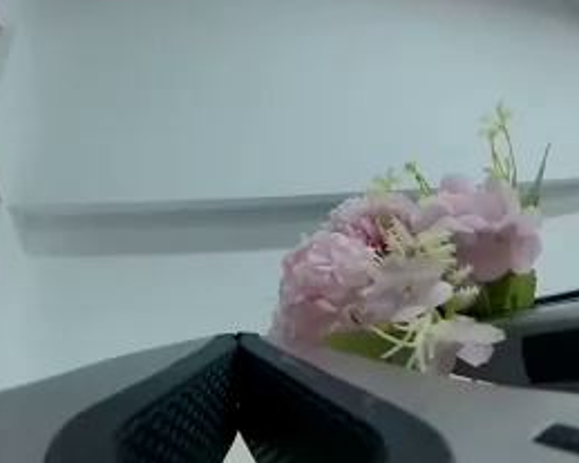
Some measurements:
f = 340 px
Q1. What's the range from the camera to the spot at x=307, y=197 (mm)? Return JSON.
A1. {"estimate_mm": 1217}

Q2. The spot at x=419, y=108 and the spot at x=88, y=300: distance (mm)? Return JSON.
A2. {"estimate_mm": 1536}

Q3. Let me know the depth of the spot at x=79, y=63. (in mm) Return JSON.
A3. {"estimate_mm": 1071}

